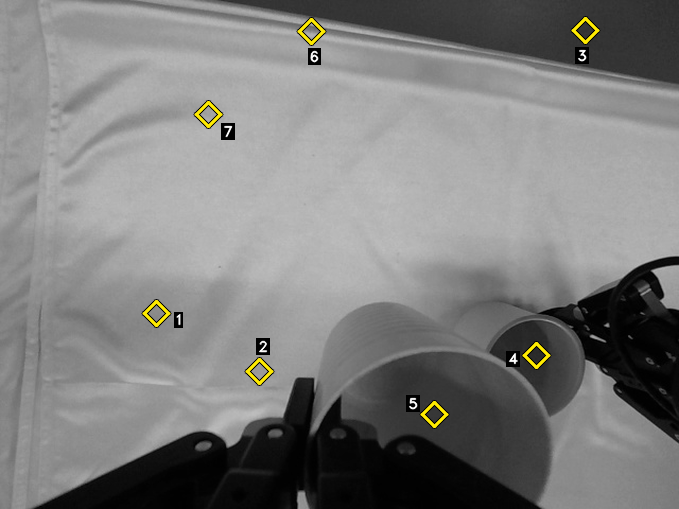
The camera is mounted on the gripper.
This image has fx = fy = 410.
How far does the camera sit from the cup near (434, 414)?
7 inches.
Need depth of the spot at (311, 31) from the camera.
15 inches.
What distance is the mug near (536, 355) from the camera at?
16 inches.
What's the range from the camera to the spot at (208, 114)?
15 inches.
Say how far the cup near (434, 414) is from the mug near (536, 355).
10 inches.
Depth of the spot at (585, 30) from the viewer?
16 inches.
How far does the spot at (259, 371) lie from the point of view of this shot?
16 inches.
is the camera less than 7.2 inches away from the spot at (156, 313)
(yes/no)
No.
